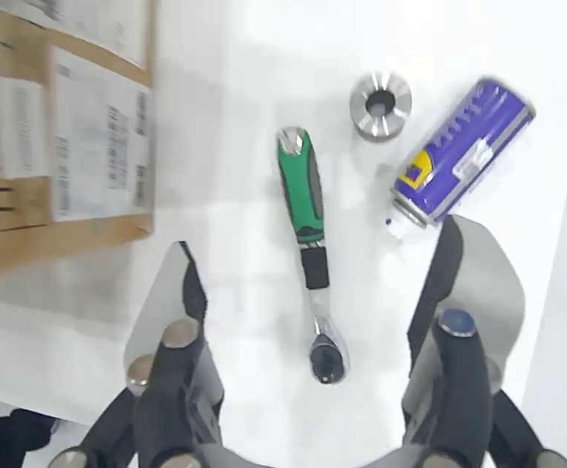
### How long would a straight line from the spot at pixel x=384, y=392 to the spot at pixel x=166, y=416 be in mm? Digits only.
265

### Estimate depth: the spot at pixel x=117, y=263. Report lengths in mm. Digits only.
346

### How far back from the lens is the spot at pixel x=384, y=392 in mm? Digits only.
298

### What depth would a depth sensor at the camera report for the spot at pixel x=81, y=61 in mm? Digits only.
231

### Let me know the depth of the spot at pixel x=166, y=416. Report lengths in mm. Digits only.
76

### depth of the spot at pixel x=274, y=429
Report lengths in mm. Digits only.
332

